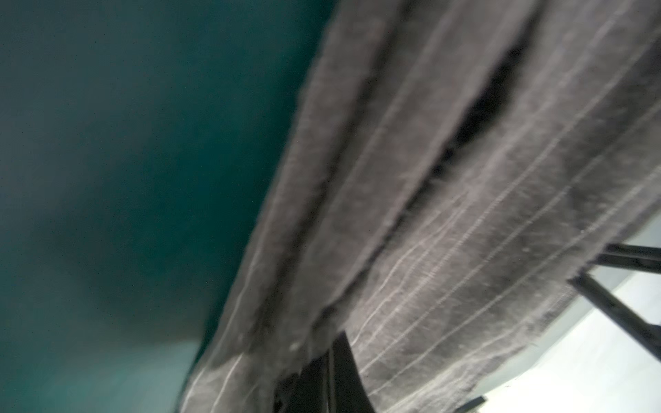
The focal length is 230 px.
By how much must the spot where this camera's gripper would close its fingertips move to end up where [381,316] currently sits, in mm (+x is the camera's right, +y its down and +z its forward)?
(26, 0, 15)

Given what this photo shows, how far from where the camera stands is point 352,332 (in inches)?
3.96

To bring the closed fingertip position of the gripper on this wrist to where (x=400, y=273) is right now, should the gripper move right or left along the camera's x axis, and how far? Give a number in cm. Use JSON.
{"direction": "right", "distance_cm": 3.2}

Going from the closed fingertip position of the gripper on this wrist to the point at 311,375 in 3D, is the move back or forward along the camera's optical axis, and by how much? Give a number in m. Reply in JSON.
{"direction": "back", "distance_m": 0.027}

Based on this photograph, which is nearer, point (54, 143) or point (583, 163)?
point (54, 143)

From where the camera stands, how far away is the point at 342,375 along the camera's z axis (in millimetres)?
66

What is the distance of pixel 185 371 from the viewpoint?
0.08m

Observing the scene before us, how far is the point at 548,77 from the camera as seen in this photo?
61 millimetres

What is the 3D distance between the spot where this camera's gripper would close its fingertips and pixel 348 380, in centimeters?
3.0

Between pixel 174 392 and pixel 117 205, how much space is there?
0.244 ft

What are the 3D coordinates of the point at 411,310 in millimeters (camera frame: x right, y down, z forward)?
(41, 50, 113)

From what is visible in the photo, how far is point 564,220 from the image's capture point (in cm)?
9.4

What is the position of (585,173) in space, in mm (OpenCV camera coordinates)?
(95, -9, 85)

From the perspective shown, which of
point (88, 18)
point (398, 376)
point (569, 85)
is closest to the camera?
point (88, 18)

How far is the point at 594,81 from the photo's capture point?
0.210ft

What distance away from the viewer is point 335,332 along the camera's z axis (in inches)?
3.31

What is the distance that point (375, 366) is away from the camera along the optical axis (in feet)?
0.41

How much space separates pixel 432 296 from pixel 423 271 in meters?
0.02

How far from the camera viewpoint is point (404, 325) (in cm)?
11.7

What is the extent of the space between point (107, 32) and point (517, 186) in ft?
0.38

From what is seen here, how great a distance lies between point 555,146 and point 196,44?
104mm

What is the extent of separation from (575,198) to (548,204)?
1.0 centimetres

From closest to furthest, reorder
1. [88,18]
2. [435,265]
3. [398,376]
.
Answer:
[88,18] < [435,265] < [398,376]

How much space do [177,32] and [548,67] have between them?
85mm

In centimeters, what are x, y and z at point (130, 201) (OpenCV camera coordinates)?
(-4.2, 0.0, 4.9)

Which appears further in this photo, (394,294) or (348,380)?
(394,294)
